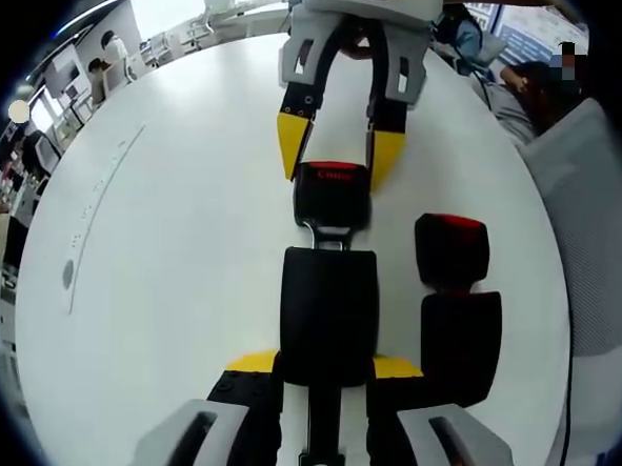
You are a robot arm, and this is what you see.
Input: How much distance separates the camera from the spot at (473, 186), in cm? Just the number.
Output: 17.2
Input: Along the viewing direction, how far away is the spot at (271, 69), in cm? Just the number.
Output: 28.5
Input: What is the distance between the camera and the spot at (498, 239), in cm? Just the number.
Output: 14.8
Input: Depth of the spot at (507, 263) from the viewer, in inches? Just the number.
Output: 5.4
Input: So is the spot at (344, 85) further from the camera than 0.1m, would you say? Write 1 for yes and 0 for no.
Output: 1
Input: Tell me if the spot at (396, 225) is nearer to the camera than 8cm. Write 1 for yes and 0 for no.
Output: 0
